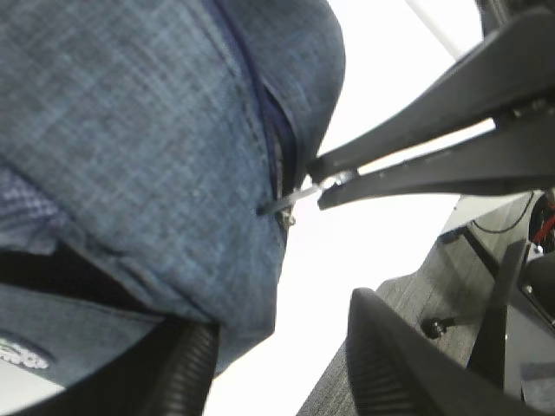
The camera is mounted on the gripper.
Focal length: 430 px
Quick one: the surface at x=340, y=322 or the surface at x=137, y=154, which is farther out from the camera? surface at x=340, y=322
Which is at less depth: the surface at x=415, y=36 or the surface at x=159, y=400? surface at x=159, y=400
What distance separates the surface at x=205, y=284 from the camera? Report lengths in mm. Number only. 90
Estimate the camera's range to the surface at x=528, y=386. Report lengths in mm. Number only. 412
